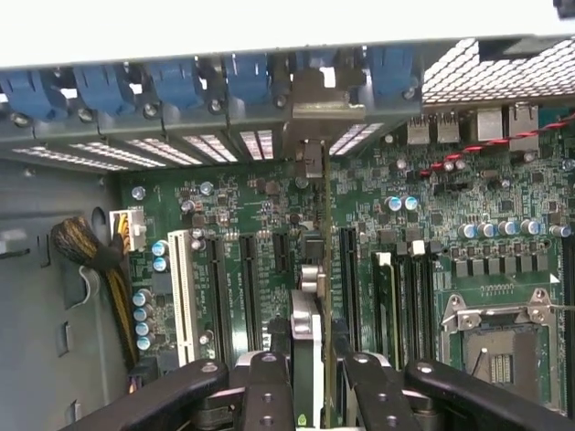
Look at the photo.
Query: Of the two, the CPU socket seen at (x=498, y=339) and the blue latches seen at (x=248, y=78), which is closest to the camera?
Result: blue latches
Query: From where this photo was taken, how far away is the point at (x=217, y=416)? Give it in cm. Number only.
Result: 9.5
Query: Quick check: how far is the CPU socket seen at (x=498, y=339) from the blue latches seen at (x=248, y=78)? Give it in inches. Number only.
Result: 8.9
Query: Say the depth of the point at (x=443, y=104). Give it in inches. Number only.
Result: 7.4
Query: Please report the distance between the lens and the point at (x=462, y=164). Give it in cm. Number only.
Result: 21.3
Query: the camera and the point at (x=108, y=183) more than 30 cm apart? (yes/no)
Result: No.
